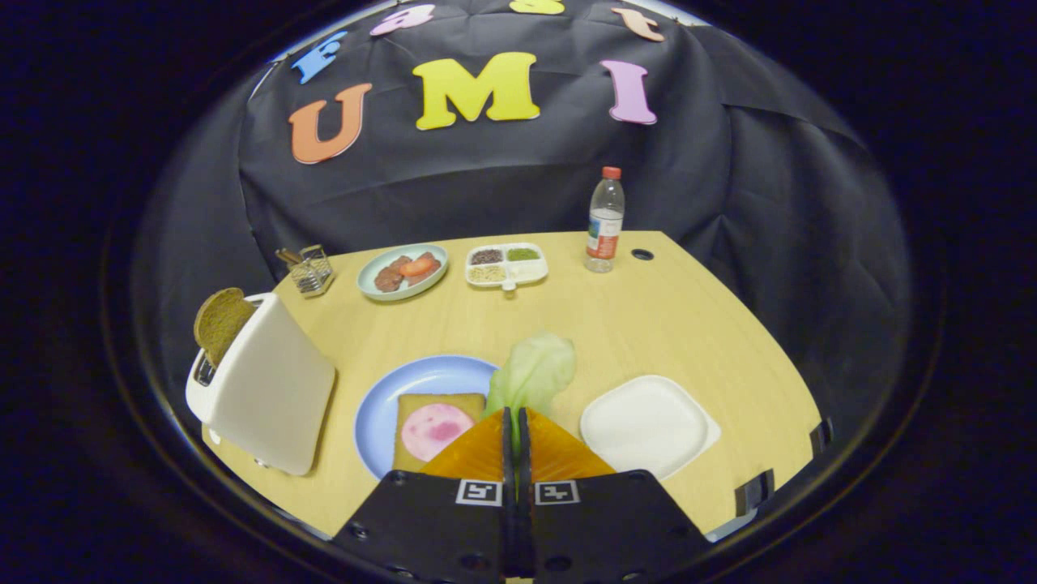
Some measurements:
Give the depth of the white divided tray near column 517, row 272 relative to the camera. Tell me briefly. 50.2 centimetres.
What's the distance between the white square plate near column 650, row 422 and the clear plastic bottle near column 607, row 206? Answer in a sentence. The distance is about 39.7 centimetres.
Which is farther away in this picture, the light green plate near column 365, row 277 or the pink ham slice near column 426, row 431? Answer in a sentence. I'd go with the light green plate.
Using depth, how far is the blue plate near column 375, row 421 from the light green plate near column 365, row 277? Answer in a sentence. I get 38.9 centimetres.
